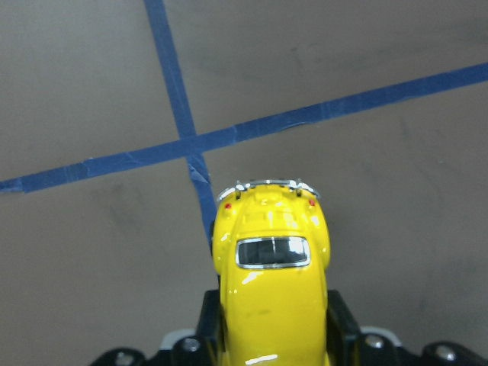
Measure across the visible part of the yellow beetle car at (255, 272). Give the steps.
Real size ≈ 4.0 cm
Opposite edges: (218, 272), (324, 272)
Apparent size = 324 − 218 = 106 px
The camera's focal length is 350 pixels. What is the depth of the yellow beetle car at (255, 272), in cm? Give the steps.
Depth = focal length × real size ÷ apparent size = 350 × 4.0 ÷ 106 = 13.2 cm
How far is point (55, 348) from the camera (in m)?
0.223
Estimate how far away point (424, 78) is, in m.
0.194
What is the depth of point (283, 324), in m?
0.124
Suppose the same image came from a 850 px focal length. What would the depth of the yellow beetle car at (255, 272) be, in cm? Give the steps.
Depth = focal length × real size ÷ apparent size = 850 × 4.0 ÷ 106 = 32.1 cm
